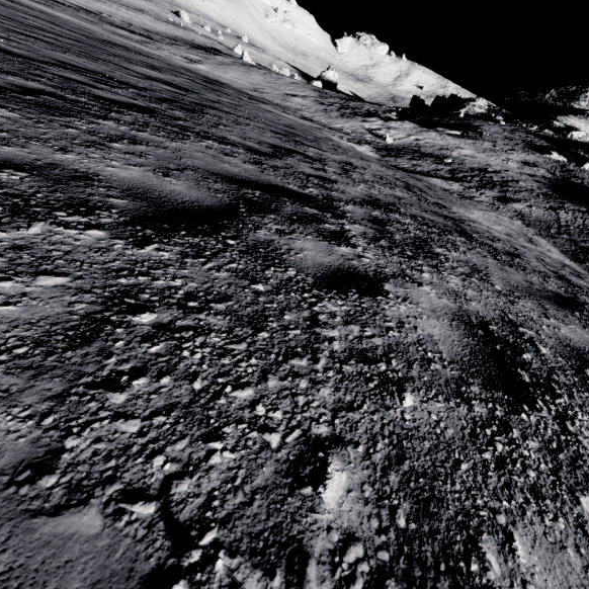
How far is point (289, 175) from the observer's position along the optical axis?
4858mm

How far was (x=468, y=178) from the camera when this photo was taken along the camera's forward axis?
67.4 ft

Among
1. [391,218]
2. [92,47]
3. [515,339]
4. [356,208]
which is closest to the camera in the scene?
[515,339]

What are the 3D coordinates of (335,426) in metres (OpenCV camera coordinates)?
(0.14, 0.45, 1.07)

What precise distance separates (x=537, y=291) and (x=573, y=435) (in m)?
3.30

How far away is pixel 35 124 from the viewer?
269cm

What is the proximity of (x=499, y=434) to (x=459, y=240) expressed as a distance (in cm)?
482

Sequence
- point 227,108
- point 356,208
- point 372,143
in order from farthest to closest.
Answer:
point 372,143 → point 227,108 → point 356,208

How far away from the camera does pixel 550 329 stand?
2.92 metres

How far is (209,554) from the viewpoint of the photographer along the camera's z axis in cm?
66

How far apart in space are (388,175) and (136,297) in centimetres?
1105

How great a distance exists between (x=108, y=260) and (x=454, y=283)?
112 inches

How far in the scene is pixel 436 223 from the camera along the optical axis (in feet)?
20.5

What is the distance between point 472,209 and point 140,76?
38.1 ft

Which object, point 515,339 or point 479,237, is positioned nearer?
point 515,339

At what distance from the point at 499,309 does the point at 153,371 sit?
2.97 metres

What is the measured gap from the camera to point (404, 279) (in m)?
2.63

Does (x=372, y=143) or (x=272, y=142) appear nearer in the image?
(x=272, y=142)

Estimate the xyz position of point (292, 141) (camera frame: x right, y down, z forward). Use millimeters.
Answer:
(-31, -4108, 8858)

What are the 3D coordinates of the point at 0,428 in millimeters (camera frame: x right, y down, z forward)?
(-663, 304, 739)

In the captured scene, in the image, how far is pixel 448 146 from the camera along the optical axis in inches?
1062

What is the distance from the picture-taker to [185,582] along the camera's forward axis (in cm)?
61

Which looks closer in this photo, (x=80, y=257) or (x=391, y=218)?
(x=80, y=257)
